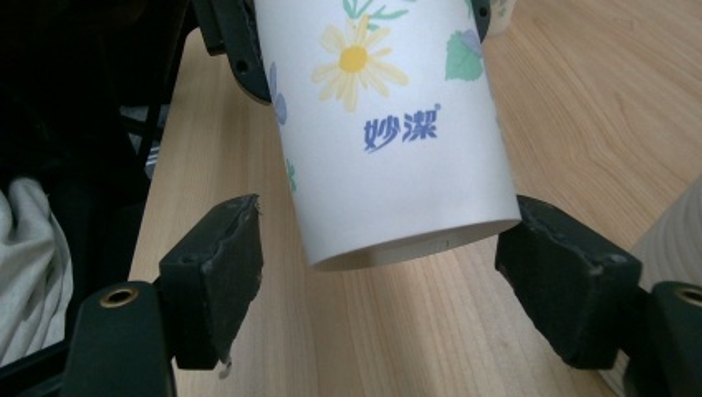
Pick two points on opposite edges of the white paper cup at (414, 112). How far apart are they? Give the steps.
Physical size ~ 5.0 cm
Opposite edges: (282, 140), (491, 96)
Apparent size = sqrt((491 - 282)**2 + (140 - 96)**2) = 214 px
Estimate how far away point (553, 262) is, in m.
0.073
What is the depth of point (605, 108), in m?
0.248
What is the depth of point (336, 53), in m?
0.077
